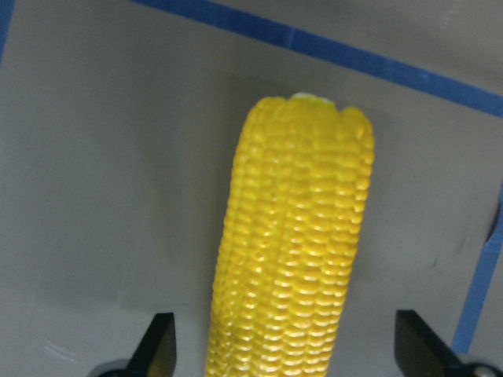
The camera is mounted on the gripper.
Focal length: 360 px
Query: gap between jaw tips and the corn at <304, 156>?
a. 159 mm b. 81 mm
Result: b
